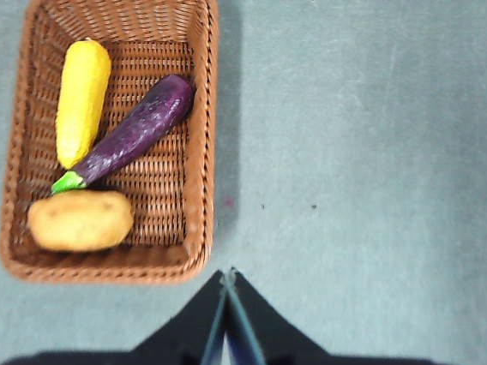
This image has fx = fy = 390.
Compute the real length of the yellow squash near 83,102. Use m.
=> 0.130 m.
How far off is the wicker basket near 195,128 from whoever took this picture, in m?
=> 0.380 m.
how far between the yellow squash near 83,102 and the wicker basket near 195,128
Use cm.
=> 11.1 cm.
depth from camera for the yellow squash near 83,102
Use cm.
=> 37.8 cm.
